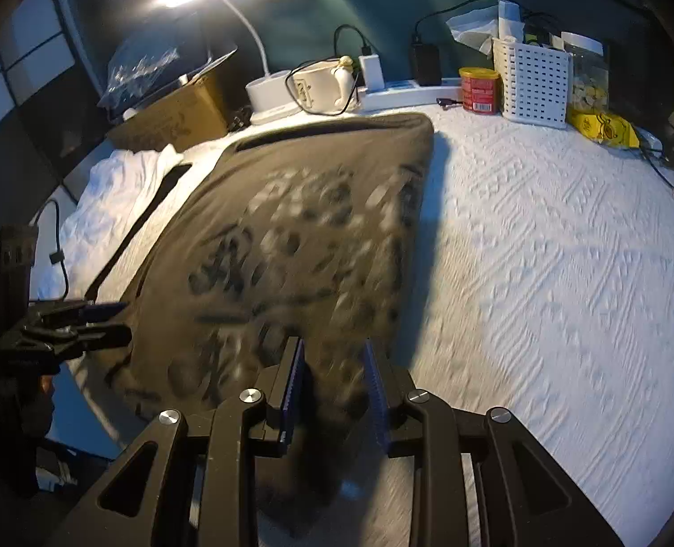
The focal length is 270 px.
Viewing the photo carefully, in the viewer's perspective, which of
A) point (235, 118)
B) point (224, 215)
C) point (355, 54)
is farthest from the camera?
point (235, 118)

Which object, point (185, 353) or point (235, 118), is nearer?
point (185, 353)

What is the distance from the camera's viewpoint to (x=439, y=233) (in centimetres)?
18.6

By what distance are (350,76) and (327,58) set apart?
13.1cm

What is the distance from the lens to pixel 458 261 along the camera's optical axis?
0.550 ft

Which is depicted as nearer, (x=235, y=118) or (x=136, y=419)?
(x=136, y=419)

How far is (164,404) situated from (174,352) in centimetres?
3.6

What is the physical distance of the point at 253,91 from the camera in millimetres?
412

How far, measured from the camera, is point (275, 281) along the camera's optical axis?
15.7cm

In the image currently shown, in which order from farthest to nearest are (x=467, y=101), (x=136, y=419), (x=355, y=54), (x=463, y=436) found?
(x=355, y=54), (x=467, y=101), (x=136, y=419), (x=463, y=436)

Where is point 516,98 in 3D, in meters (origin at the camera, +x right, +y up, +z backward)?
(0.231, 0.225, -0.242)

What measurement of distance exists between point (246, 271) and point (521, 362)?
0.563 feet

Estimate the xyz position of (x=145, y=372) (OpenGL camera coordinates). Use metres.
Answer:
(-0.132, -0.069, -0.146)

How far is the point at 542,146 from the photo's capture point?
0.225 m

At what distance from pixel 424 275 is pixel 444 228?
46 mm

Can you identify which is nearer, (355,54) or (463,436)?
(463,436)

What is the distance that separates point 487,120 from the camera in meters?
0.283

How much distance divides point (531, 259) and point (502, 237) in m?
0.027

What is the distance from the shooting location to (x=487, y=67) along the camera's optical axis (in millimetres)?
283

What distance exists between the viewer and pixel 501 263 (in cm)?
15.8

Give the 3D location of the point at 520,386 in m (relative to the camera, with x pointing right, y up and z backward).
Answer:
(0.096, -0.059, -0.111)

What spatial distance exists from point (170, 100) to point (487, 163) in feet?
1.649

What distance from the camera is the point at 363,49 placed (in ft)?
1.052
